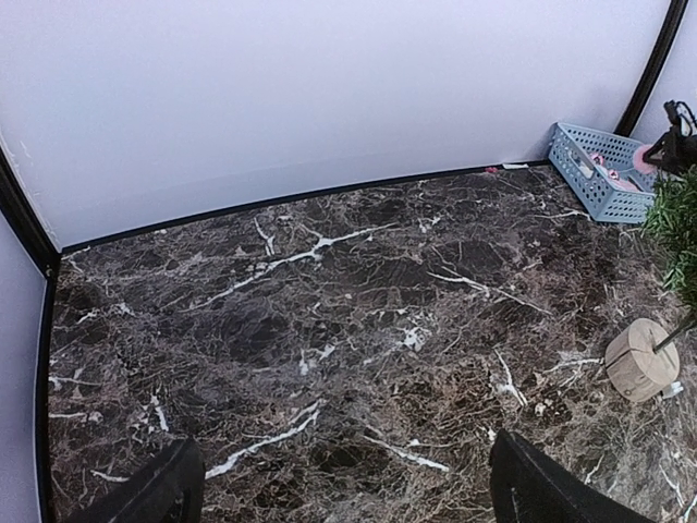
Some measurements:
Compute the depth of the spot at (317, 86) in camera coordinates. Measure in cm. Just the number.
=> 43.0
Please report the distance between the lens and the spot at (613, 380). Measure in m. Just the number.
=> 0.348
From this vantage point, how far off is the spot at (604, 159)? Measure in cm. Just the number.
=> 67.3
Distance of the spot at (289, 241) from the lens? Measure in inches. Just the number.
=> 18.0
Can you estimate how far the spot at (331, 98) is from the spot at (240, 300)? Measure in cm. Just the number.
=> 27.4
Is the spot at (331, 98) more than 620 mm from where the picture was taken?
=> no
